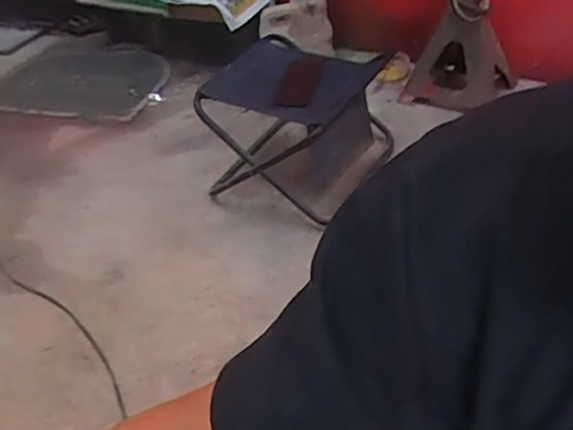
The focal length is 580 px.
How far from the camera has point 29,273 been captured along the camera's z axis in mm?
1181

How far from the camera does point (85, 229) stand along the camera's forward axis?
1292 millimetres

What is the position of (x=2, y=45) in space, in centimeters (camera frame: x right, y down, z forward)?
(-101.2, -60.4, 205.4)

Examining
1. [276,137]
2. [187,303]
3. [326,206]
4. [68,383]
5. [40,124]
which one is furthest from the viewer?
[40,124]

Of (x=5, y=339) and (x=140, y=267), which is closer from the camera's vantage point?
(x=5, y=339)

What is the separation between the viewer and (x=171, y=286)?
114.7 centimetres

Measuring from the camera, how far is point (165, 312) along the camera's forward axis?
110.7 cm

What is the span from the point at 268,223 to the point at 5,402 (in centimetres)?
60.4

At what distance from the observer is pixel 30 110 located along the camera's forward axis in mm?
1669

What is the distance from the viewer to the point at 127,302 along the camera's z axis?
44.35 inches

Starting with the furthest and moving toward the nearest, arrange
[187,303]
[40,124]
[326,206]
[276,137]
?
1. [40,124]
2. [276,137]
3. [326,206]
4. [187,303]

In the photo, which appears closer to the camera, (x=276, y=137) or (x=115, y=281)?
(x=115, y=281)

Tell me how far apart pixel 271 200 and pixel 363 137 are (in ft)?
0.837

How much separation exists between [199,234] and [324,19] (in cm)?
67.1

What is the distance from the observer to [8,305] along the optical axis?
112.2cm

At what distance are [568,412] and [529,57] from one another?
1.484 m

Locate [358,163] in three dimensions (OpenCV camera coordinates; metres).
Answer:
(0.166, -0.118, 1.320)

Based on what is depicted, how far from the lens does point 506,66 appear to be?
57.11 inches

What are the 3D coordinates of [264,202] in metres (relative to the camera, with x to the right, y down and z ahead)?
(-0.050, -0.028, 1.302)

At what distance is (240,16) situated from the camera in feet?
5.279

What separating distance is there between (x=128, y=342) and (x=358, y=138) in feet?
2.145

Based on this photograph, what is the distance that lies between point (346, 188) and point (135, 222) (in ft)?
1.589

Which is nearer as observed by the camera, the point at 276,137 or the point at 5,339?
the point at 5,339
